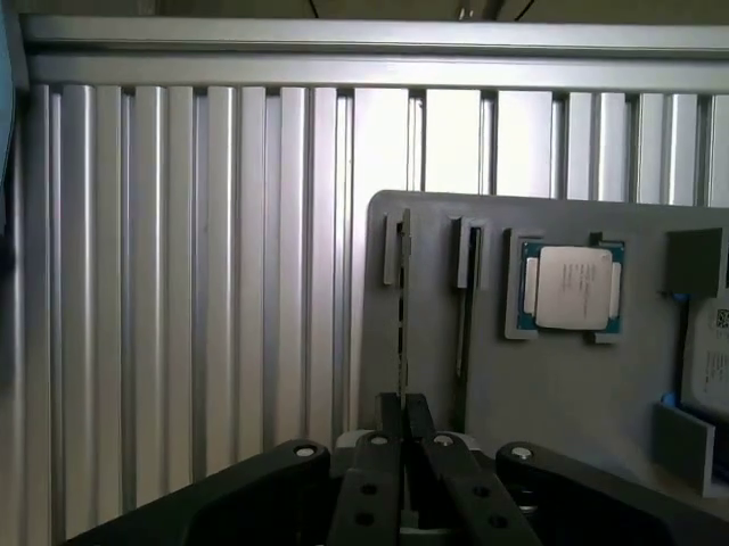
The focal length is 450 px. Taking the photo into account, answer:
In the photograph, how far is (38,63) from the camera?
0.806ft

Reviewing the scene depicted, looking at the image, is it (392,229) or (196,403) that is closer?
(392,229)

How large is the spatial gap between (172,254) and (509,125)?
0.656 feet

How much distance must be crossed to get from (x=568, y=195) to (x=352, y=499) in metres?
0.220

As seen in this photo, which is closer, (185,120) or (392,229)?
(392,229)

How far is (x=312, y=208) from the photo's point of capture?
248 millimetres

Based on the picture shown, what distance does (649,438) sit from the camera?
0.796 feet

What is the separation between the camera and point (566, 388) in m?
0.242

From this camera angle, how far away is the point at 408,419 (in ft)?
0.430

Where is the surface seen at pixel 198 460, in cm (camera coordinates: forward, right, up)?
(25.0, -9.3, -10.2)

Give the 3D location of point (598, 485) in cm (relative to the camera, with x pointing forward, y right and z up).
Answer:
(8.7, 4.6, -4.1)

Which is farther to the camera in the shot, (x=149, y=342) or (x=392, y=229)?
(x=149, y=342)

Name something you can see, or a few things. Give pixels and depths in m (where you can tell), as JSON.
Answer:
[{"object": "grey holder tray", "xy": [535, 387], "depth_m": 0.243}, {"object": "ram", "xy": [401, 325]}, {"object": "processor chip", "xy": [570, 287], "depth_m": 0.227}]

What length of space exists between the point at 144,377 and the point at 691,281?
0.292 meters

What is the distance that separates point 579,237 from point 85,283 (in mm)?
273

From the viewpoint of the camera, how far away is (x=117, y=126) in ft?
0.810

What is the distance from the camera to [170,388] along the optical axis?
0.249 m

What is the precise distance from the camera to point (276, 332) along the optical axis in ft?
0.820
